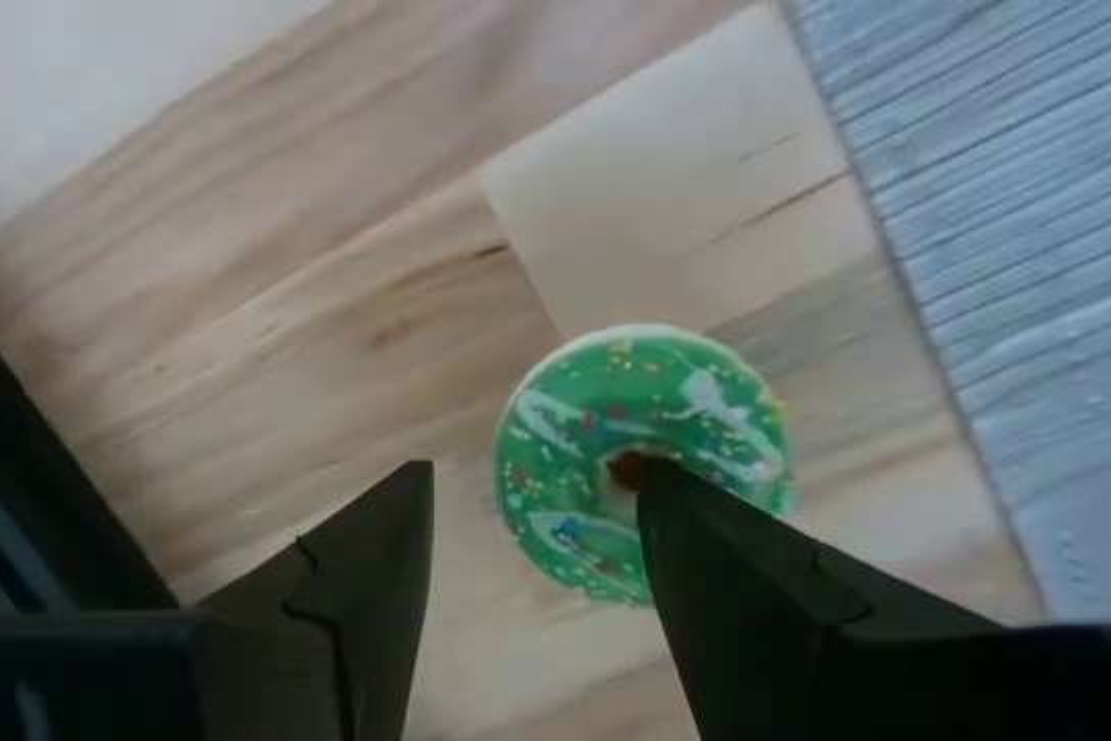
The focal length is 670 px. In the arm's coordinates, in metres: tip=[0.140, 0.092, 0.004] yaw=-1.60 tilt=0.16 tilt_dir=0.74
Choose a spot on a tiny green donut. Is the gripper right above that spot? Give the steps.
Tiny green donut: at (640, 464)
Spot straight below the gripper: (542, 485)
Gap right in the image ≈ 0.016 m
Gap up in the image ≈ 0.005 m
Image right, in the arm's axes = (cos(yaw), sin(yaw)) = (cos(-1.60), sin(-1.60)) = (-0.029, -1.000)
Image up, in the arm's axes = (-sin(yaw), cos(yaw)) = (1.000, -0.029)
Move = gap right × image right + gap up × image up = 0.016 × (-0.029, -1.000) + 0.005 × (1.000, -0.029) = (0.005, -0.016) m
New position = tip + move = (0.140, 0.092) + (0.005, -0.016) = (0.145, 0.076) m
Length of the move = √(0.005² + (-0.016)²) = 0.017 m
Lined up (within 0.02 m)? 0.017 < 0.02, so yes
